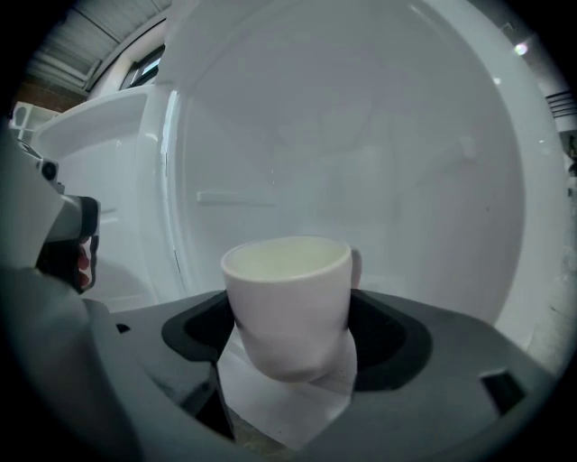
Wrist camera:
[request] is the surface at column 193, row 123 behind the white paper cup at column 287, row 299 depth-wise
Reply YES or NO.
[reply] YES
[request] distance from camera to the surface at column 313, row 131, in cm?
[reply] ~20.7 centimeters
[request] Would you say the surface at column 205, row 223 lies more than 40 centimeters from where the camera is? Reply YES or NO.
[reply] NO
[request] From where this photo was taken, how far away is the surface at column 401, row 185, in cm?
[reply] ~15.7 centimeters
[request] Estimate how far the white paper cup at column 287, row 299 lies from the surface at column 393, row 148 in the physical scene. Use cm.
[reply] ~22.5 centimeters
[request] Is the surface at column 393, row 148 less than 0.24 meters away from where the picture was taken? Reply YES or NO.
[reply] YES
